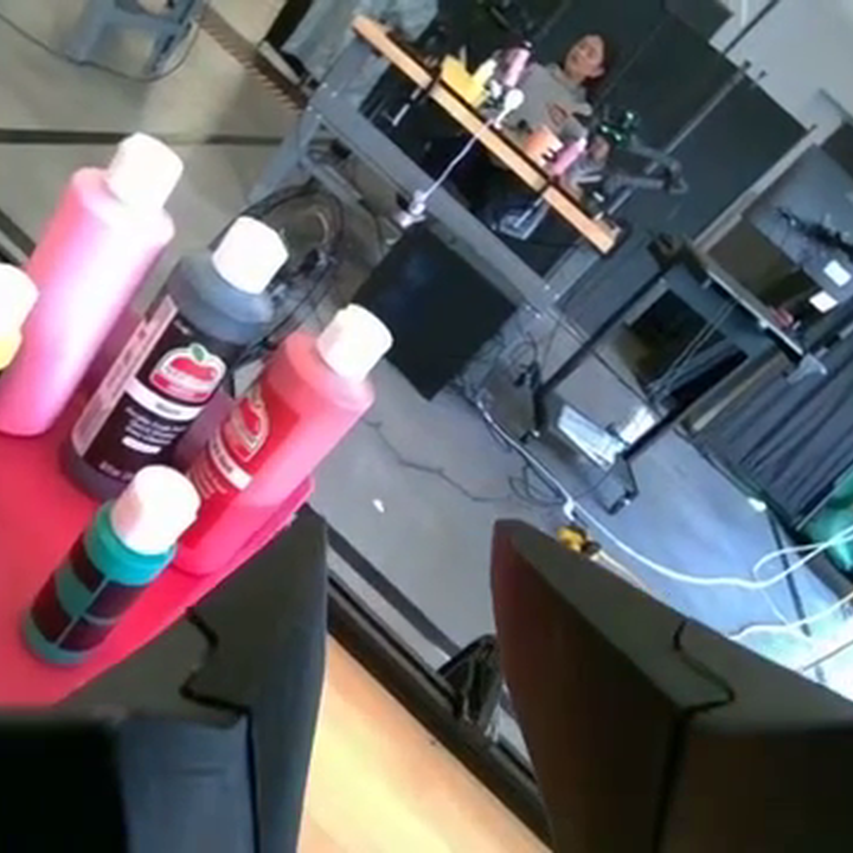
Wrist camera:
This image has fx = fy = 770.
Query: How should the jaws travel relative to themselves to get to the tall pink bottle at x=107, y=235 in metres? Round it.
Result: 0.11 metres left, 0.01 metres up and 0.24 metres forward.
